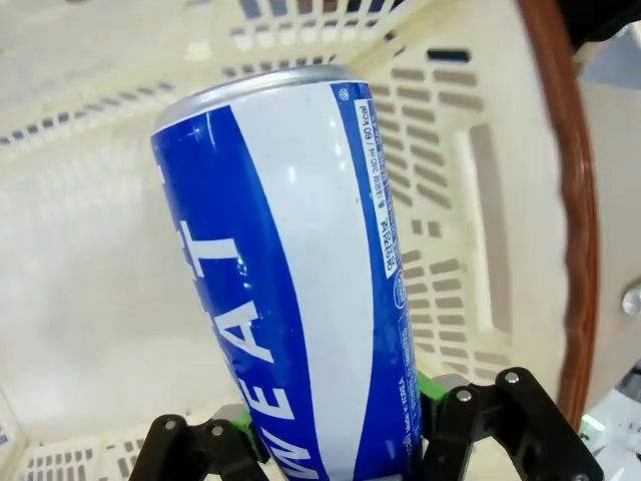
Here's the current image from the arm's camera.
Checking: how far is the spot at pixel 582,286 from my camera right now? About 0.114m from the camera.
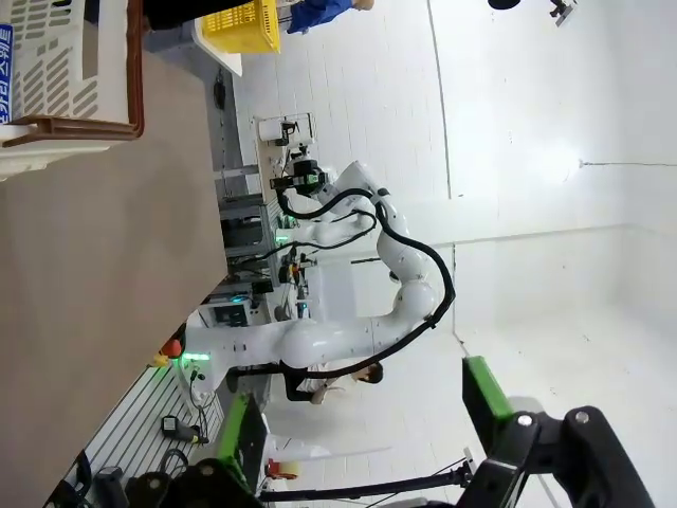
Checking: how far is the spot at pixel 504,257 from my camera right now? About 4.142m from the camera.
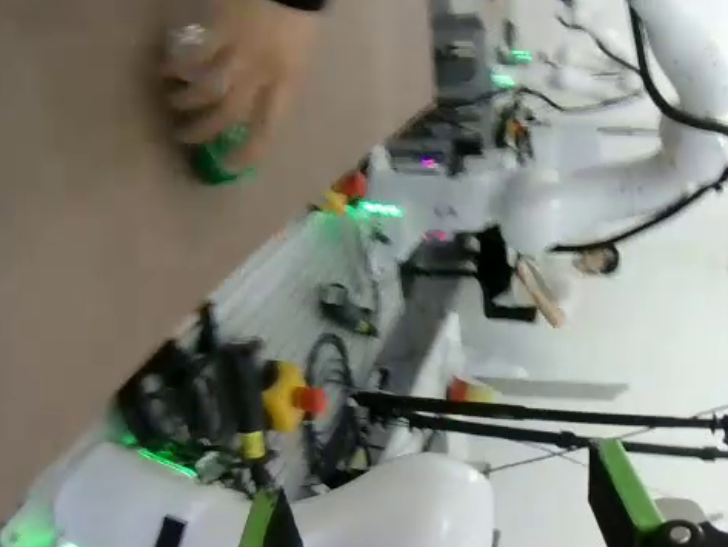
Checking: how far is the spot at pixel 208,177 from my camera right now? About 0.494m from the camera.
